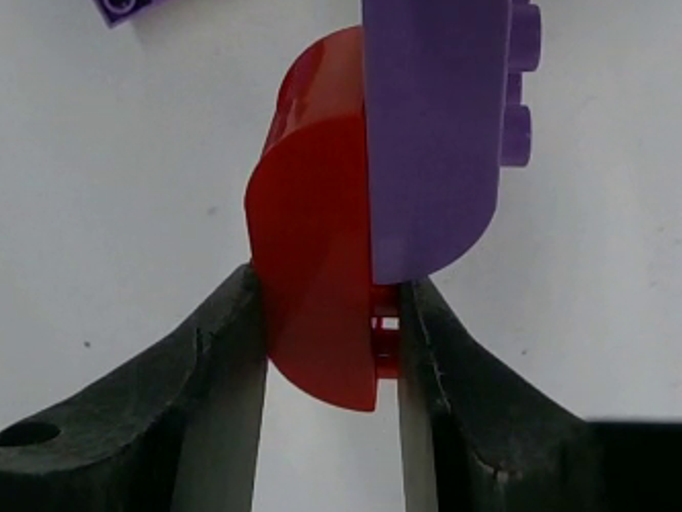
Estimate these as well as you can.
- the red curved brick at pixel column 314, row 218 z distance from camera: 4.8 inches
- distance from camera to pixel column 64, row 248: 11.7 inches
- depth to pixel column 515, row 388: 3.5 inches
- lens-to-purple curved brick at pixel column 447, row 105 distance: 4.2 inches
- pixel column 392, row 185 depth estimate: 4.6 inches
- pixel column 11, row 197 depth from viewpoint: 11.2 inches
- camera-to-pixel column 134, row 439 distance: 2.9 inches
